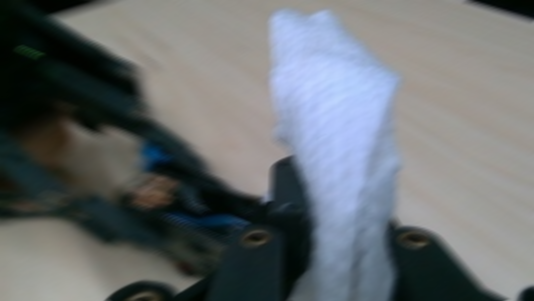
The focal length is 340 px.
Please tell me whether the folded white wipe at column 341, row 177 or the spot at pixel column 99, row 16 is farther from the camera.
The spot at pixel column 99, row 16
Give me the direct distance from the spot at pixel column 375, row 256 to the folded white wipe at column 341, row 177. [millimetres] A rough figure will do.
~19 mm
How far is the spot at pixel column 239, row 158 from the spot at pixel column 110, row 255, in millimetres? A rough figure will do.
~96 mm
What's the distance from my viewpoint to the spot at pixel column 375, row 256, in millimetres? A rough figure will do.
~70 mm
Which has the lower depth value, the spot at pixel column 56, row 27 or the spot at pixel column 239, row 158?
The spot at pixel column 56, row 27
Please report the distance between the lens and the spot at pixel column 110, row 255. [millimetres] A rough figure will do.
~189 mm
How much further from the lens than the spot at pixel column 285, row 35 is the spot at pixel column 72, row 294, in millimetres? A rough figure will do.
~71 mm
